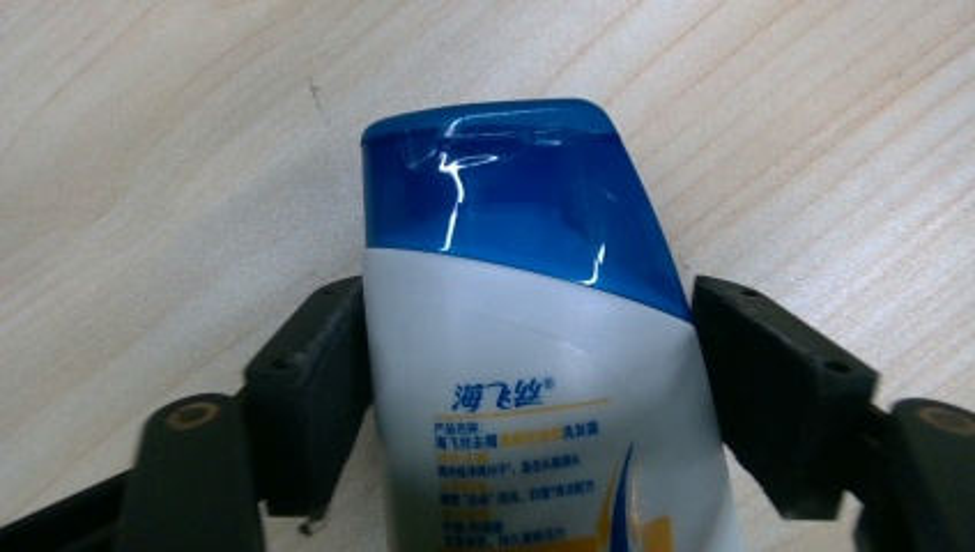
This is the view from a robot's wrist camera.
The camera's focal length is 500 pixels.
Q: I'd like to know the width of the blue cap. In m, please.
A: 0.026m or so.
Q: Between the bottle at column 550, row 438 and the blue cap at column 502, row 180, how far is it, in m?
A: My estimate is 0.037m.
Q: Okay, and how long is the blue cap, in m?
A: Estimated 0.045m.
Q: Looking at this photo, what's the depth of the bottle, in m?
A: Its depth is about 0.071m.
